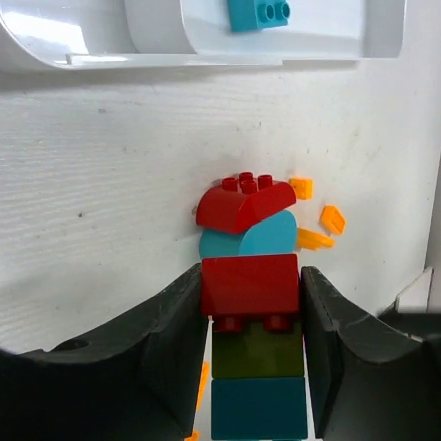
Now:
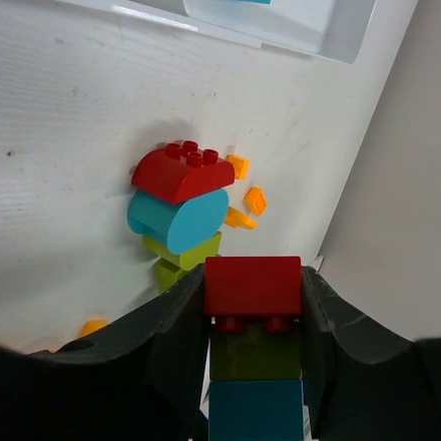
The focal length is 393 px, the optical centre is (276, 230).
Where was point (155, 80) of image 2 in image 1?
[197, 124]
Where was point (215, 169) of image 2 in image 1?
[272, 192]
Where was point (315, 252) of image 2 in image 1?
[420, 263]
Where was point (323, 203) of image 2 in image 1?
[414, 210]
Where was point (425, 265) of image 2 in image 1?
out of view
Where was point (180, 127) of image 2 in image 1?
[233, 162]
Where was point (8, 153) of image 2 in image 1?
[80, 215]
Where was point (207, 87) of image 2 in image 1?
[250, 119]
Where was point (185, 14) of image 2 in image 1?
[195, 52]
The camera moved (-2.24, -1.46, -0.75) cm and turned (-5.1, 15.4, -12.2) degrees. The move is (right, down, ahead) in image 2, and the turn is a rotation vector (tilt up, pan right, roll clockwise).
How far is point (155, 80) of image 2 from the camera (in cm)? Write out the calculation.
Match in image 1: (197, 124)
Lens distortion: small
With the camera's turn undone = (197, 124) rotated by (5.1, -15.4, 12.2) degrees = (107, 46)
Disparity in x = 107 - 155 = -48 px
Pixels from centre = 107 - 276 = -169 px
Depth = (focal length × move right - pixels from centre × move ahead) / disparity = (393 × (-2.24) - (-169) × (-0.75)) / (-48) = (-880.32 - 126.75) / (-48) = -1007.07 / (-48) = 21.0 cm
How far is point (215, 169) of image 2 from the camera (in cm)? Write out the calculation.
Match in image 1: (272, 192)
Lens distortion: small
With the camera's turn undone = (272, 192) rotated by (5.1, -15.4, 12.2) degrees = (176, 143)
Disparity in x = 176 - 215 = -39 px
Pixels from centre = 176 - 276 = -100 px
Depth = (focal length × move right - pixels from centre × move ahead) / disparity = (393 × (-2.24) - (-100) × (-0.75)) / (-39) = (-880.32 - 75) / (-39) = -955.32 / (-39) = 24.5 cm
